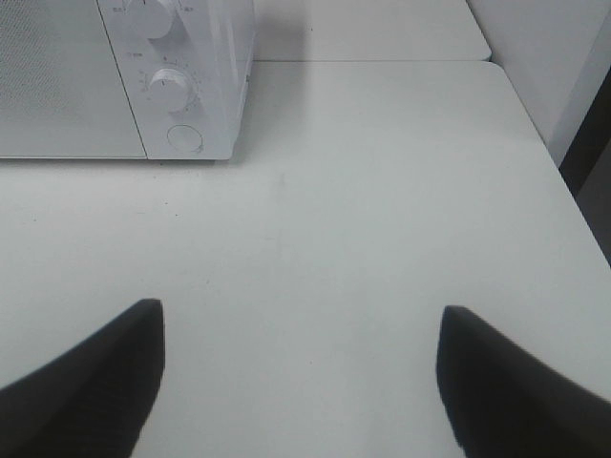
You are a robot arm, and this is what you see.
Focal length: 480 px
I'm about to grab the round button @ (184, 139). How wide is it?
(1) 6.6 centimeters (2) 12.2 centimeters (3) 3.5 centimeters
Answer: 3
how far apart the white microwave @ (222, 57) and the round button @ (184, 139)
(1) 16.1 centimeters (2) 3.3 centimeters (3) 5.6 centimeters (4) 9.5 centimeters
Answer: 4
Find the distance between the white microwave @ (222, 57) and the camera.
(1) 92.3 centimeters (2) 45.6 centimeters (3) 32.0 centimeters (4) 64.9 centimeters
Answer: 2
